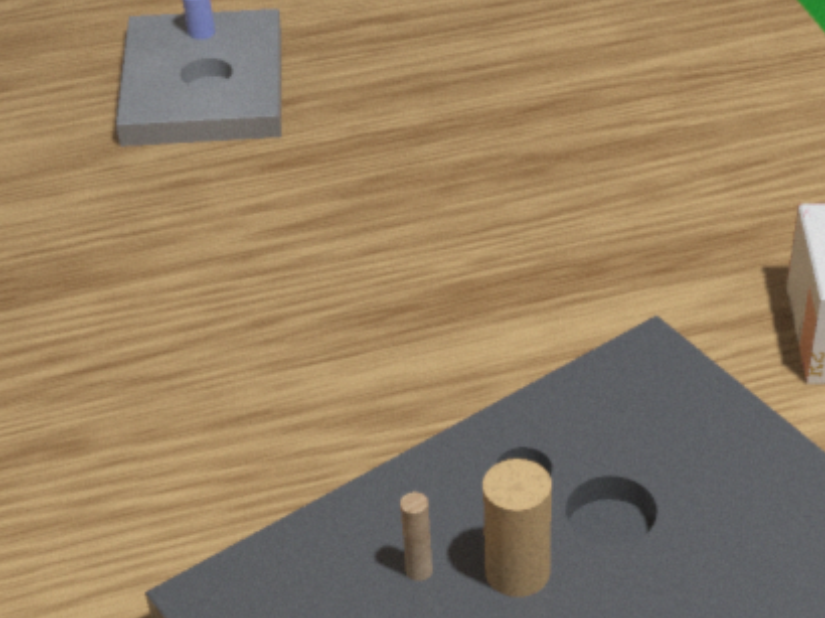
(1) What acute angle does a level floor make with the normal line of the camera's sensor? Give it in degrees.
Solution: 42
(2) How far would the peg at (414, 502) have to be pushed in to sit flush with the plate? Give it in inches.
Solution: 1.1
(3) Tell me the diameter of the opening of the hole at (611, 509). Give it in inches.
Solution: 1.0
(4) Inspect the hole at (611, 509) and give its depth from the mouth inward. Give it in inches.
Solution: 0.4
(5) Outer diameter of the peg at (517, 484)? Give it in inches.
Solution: 0.7
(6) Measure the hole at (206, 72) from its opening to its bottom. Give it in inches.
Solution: 0.3
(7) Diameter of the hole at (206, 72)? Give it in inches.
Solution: 0.8
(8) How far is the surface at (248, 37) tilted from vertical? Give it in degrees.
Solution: 90
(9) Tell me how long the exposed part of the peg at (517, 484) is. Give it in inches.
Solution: 1.4
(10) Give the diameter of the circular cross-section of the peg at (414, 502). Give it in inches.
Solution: 0.3
